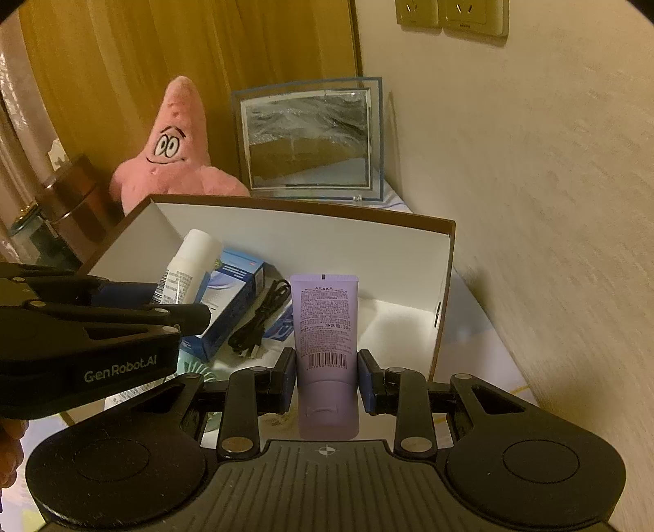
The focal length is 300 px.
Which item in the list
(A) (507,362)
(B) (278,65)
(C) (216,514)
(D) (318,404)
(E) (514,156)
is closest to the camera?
(C) (216,514)

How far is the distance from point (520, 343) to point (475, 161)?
17.2 cm

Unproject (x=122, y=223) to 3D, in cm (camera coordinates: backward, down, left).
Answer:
(-29.1, -6.9, 23.3)

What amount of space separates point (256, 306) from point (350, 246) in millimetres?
123

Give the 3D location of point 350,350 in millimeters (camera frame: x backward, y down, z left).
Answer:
(-135, 30, -12)

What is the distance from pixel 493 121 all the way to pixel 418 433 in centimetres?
23.8

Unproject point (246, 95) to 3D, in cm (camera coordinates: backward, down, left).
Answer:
(-36.9, -27.0, 11.3)

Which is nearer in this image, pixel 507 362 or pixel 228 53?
pixel 507 362

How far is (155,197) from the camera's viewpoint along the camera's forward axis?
1.038ft

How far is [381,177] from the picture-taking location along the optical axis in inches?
15.29

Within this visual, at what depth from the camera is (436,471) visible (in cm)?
4.9

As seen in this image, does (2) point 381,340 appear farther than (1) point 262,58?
No

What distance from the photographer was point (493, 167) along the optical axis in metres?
0.22

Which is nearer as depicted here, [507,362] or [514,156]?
[514,156]

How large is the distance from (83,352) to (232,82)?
0.44 m

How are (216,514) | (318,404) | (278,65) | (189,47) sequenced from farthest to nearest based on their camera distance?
1. (278,65)
2. (189,47)
3. (318,404)
4. (216,514)

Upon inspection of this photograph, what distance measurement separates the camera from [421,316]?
292 mm

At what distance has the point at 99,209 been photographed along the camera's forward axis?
1.181ft

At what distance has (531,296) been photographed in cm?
21.2

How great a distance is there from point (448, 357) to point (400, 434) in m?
0.23

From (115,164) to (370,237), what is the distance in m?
0.43

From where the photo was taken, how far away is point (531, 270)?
0.21 metres

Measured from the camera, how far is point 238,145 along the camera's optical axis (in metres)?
0.41
